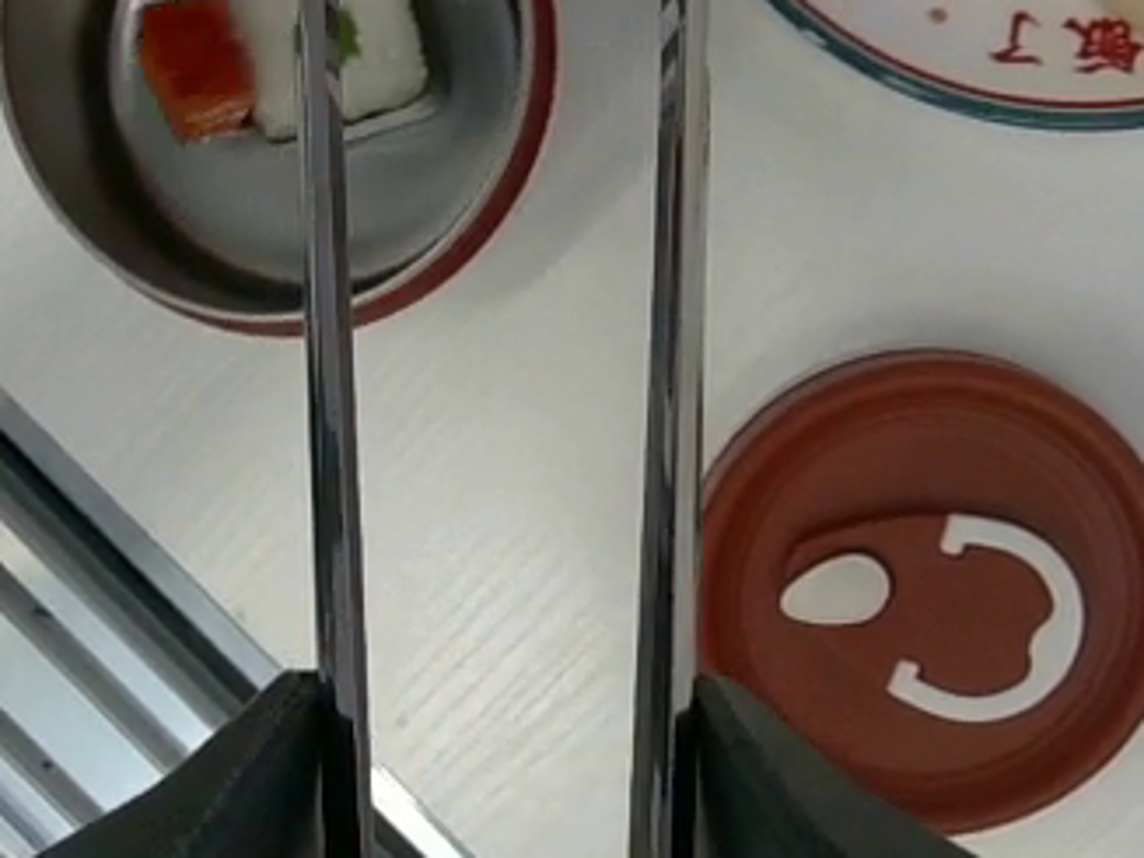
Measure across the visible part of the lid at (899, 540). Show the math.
Actual span: about 11.4 cm
Opposite edges: (746, 428), (1141, 718)
Span in the image = sqrt((1141 - 746)^2 + (718 - 428)^2) = 490 px
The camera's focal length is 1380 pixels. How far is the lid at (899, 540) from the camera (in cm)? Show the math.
Distance from the camera = focal length * actual span / span in the image = 1380 * 11.4 / 490 = 32.1 cm
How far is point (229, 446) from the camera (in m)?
0.343
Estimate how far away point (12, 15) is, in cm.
27.7
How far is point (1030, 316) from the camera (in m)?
0.318
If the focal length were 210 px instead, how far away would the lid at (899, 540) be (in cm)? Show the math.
Distance from the camera = focal length * actual span / span in the image = 210 * 11.4 / 490 = 4.9 cm
